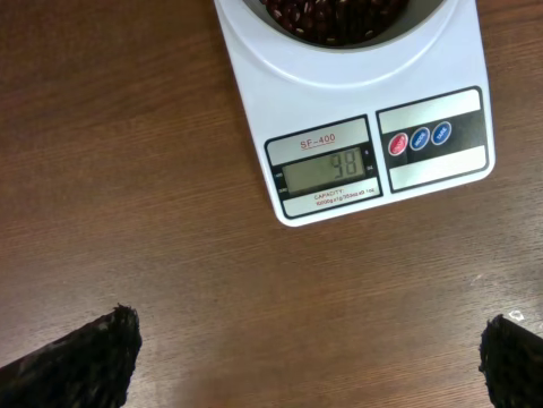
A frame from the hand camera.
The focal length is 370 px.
For a robot that picked up the display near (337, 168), which way would it carry it to reach the blue button near (444, 129), left or right in the frame?
A) right
B) left
A)

Give the horizontal direction the red button near (398, 143) has to move in to be centred in the image.
A) left
B) right
A)

How far should the display near (337, 168) move left/right, up/down and forward/back, in the camera's frame, to reach where the white scale near (370, 119) is?
A) right 2 cm / up 3 cm / back 1 cm
B) left 2 cm / down 3 cm / back 1 cm
C) right 2 cm / down 3 cm / back 1 cm
D) left 2 cm / up 3 cm / back 1 cm
A)

Does the display exceed the width that fits between gripper fingers opened to 4 cm?
A) No
B) Yes
A)

